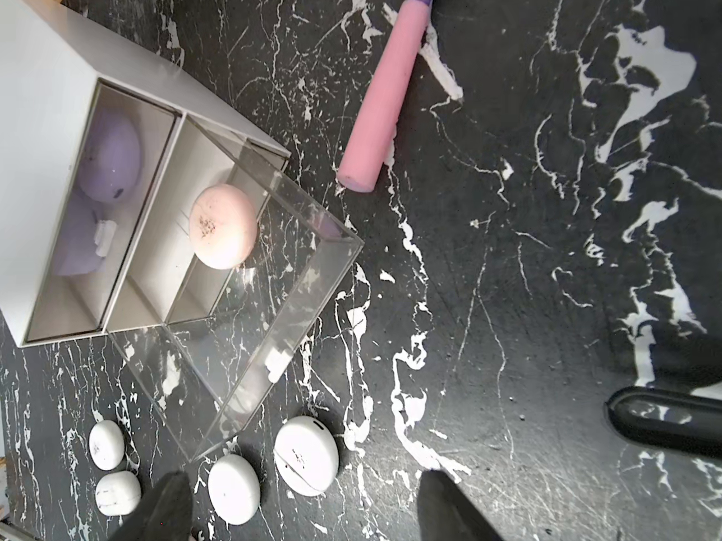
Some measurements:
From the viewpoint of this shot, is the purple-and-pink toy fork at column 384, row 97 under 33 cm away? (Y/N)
Y
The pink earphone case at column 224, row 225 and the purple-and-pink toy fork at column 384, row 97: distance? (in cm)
12.0 cm
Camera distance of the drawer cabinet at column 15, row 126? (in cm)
19.9 cm
